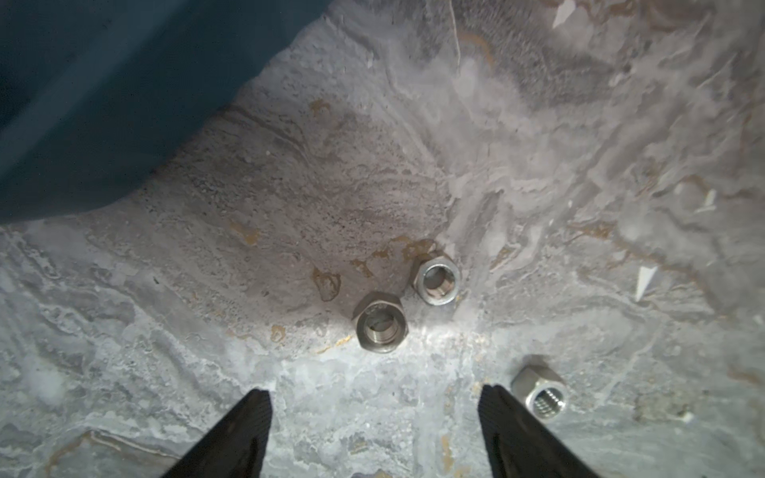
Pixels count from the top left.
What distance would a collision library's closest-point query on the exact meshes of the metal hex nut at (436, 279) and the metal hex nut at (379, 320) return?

9 mm

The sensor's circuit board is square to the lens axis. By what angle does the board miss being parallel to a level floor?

11°

